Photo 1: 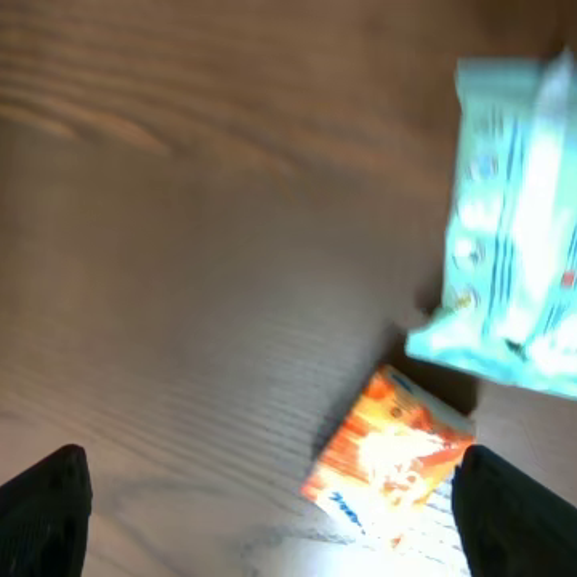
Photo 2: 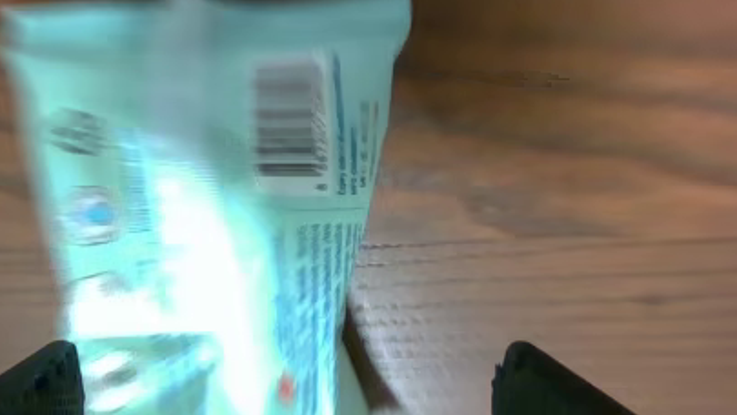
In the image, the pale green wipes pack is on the left.
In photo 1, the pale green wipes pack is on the right.
